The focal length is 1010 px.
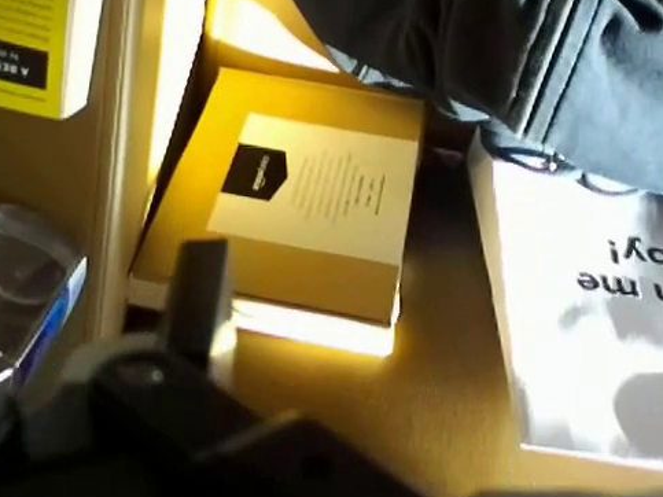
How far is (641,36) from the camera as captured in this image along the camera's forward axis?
570 millimetres

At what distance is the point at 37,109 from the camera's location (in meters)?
0.476

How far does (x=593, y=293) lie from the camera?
643 mm

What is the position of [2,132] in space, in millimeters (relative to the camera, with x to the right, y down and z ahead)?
(-172, -61, 521)

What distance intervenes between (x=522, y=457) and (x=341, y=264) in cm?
15.9

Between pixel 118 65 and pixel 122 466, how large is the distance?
16.56 inches

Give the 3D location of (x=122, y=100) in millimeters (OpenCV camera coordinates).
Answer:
(-109, -77, 519)

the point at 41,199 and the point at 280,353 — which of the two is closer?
the point at 41,199

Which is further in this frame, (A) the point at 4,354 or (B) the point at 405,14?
(B) the point at 405,14

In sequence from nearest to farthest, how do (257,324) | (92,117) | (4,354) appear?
(4,354), (92,117), (257,324)

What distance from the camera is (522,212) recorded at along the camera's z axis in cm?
68.3

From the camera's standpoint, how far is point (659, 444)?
0.571 metres

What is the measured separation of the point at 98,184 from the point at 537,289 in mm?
281

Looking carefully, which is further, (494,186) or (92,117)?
(494,186)

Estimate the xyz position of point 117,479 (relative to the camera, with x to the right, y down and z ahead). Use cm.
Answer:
(-2.4, 2.6, 11.5)

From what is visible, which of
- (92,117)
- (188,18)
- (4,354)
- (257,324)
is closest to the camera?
(4,354)

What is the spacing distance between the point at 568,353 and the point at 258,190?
0.751 feet

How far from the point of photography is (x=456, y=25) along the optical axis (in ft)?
2.030

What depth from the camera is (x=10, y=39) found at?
0.462 meters

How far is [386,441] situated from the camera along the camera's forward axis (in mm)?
585

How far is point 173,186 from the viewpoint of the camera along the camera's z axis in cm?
67.7

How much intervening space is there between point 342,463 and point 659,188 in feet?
1.963
